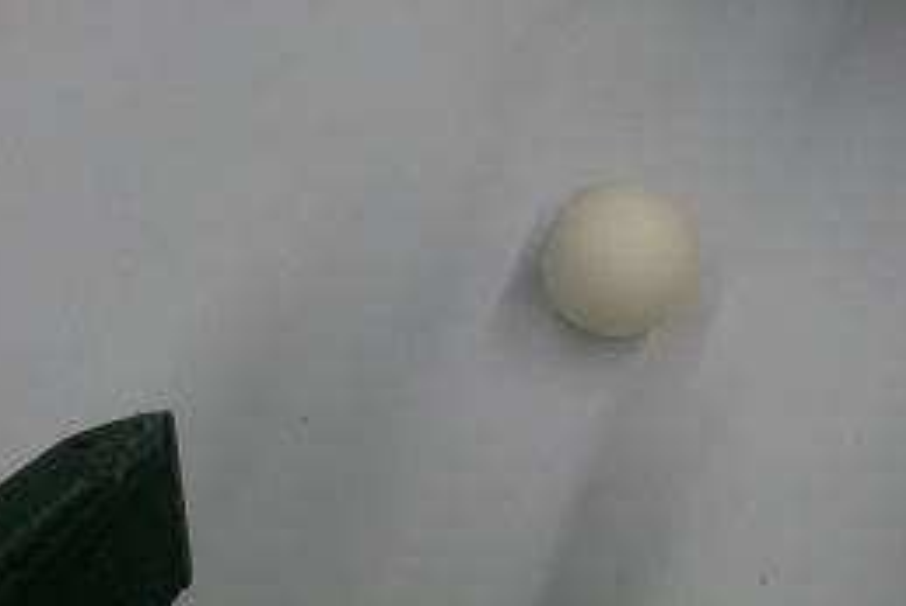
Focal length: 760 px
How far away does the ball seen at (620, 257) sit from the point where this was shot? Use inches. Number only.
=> 7.3
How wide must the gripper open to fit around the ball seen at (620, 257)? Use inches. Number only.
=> 1.5
